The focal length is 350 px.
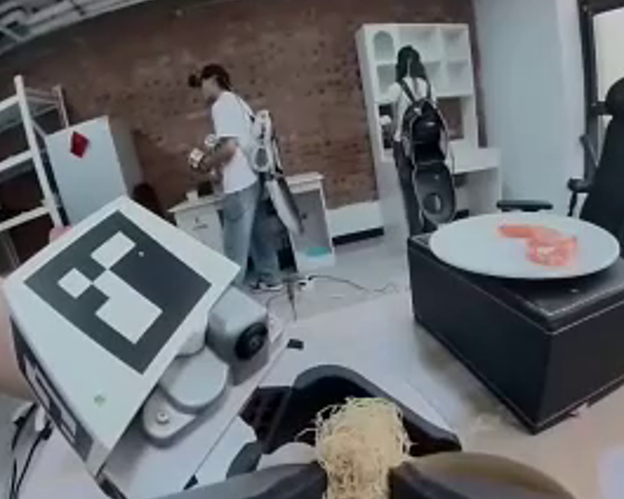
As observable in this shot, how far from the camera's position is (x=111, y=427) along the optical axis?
9.8 cm

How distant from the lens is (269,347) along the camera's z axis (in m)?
0.16

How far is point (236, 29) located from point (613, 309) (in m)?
3.40

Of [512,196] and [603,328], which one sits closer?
[603,328]

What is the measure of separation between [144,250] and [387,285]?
92.01 inches

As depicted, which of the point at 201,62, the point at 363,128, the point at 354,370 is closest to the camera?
the point at 354,370

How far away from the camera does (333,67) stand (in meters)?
3.04

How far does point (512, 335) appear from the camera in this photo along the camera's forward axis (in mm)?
203

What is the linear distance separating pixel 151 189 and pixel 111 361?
3205 millimetres

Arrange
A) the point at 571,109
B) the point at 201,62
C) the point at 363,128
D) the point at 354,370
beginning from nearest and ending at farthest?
the point at 354,370 < the point at 571,109 < the point at 201,62 < the point at 363,128

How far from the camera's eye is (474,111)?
3.10 meters

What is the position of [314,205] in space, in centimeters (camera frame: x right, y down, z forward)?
(1.5, -35.5, 290.0)

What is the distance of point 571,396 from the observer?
185mm

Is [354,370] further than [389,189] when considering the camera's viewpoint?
No

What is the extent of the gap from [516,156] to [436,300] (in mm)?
3302

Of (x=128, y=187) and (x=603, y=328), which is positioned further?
(x=128, y=187)

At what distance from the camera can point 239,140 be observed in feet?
7.54

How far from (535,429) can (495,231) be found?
171 mm

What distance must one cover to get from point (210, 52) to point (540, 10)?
8.823ft

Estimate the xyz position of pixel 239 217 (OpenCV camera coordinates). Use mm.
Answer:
(-492, -216, 2407)

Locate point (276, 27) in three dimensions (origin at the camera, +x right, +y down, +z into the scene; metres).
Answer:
(-0.344, -1.922, 2.884)

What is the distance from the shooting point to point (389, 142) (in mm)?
2996

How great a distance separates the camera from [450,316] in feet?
0.94
